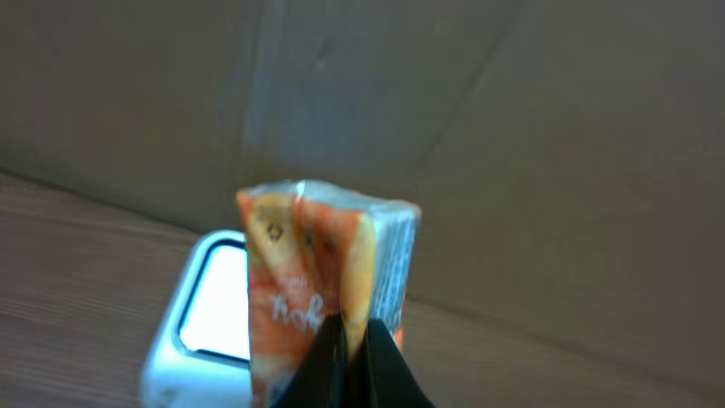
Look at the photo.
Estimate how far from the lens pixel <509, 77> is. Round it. approximately 9 inches
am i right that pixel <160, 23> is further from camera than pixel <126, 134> no
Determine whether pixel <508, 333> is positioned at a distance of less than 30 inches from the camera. yes
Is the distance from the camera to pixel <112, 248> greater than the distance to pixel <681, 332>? no
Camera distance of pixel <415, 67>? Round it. approximately 10 inches
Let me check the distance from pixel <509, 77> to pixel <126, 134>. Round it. approximately 12 inches
